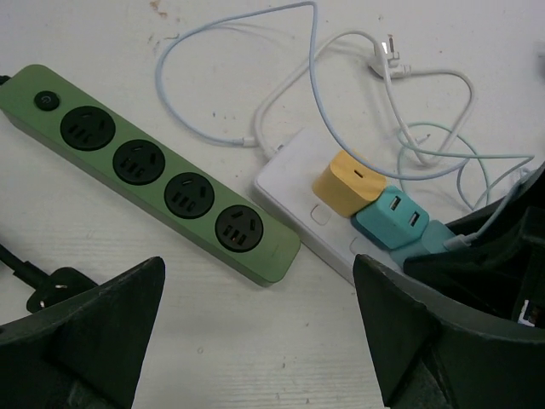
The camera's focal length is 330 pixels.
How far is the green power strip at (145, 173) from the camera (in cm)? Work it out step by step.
True size ≈ 4.7 cm
Opposite edges: (129, 199), (164, 146)
Size in the image = √((164 − 129)² + (199 − 146)²) = 64 px
Distance = focal length × true size ÷ size in the image = 330 × 4.7 ÷ 64 = 24.2 cm
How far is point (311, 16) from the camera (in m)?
0.373
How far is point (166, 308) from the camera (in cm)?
24.6
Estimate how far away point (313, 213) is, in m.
0.268
